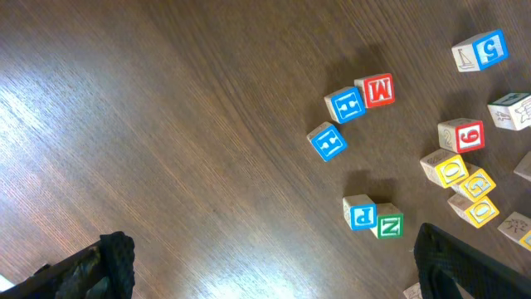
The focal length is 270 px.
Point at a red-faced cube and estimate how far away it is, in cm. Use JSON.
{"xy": [375, 85], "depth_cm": 27.6}
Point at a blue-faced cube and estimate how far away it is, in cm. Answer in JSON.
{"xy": [327, 140], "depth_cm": 29.0}
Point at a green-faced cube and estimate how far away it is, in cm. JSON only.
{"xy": [387, 229], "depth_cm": 31.4}
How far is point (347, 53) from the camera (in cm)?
29.8
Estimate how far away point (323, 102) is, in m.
0.31
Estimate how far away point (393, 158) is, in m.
0.33
